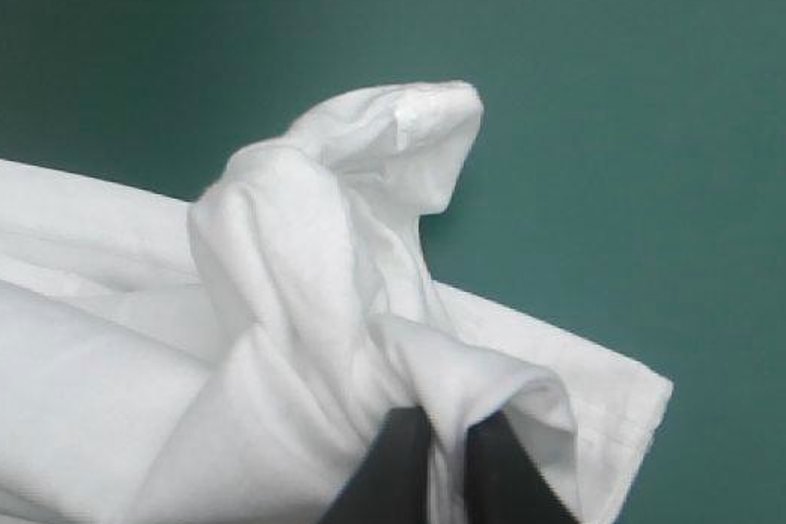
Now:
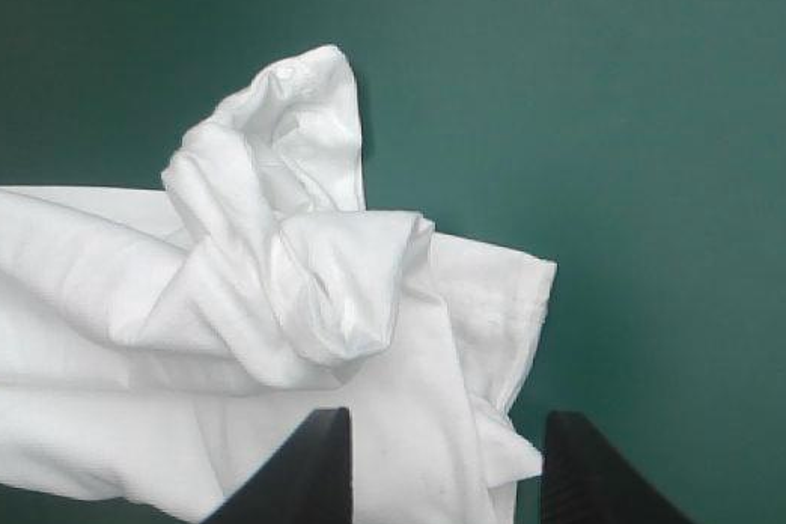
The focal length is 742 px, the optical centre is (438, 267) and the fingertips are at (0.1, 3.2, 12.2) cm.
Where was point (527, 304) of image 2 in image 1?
[637, 428]
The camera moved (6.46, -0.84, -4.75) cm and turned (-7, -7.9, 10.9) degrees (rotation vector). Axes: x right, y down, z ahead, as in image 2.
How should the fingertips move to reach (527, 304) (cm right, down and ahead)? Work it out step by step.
In image 1: (637, 428)
Lens distortion: small
Without the rotation = (637, 428) rotated by (7, 7.9, -10.9) degrees = (767, 290)
Shift in x = 767 - 527 = 240 px
Pixels from centre = 767 - 438 = 329 px
Depth = (focal length · move right - pixels from centre · move ahead) / shift = (742 · 6.46 - 329 · (-4.75)) / 240 = (4793.32 - (-1562.75)) / 240 = 6356.07 / 240 = 26.5 cm
Right of the camera = (x - centre x) · depth / focal length = (527 - 438) · 26.5 / 742 = 3.2 cm
Down from the camera = (y - centre y) · depth / focal length = (304 - 267) · 26.5 / 742 = 1.3 cm
From the fingertips = (right, down, depth) - fingertips = (3.2, 1.3, 26.5) - (0.1, 3.2, 12.2) = (3.1, -1.9, 14.3) cm
Between the fingers? no
